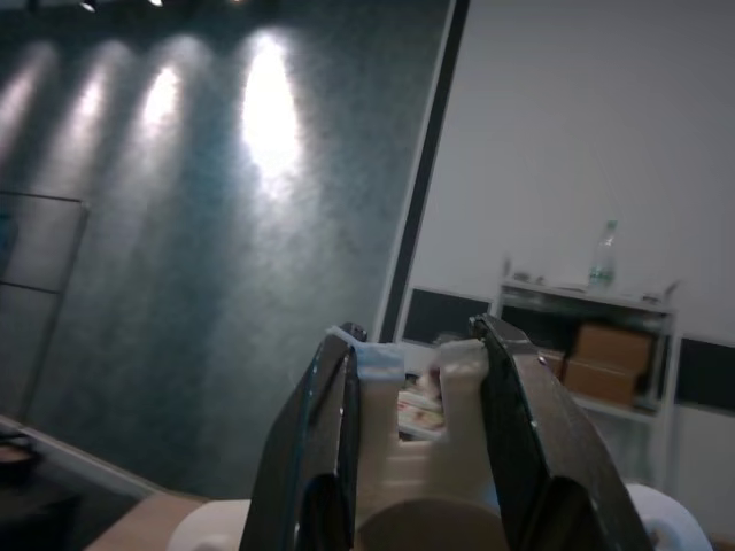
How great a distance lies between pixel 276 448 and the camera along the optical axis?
0.237 feet

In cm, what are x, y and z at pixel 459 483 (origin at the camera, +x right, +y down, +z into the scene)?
(2.1, 5.0, 11.0)

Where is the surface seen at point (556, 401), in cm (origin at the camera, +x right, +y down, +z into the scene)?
(2.9, 2.0, 7.4)

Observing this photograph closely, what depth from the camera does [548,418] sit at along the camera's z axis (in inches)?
2.77

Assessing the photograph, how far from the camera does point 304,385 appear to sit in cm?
8.2

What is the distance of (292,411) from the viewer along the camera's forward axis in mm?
78

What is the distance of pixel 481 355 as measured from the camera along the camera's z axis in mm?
94

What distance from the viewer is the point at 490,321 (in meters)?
0.100

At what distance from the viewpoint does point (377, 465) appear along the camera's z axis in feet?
0.335

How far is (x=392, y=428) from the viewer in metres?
0.102

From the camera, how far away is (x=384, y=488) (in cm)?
10.3
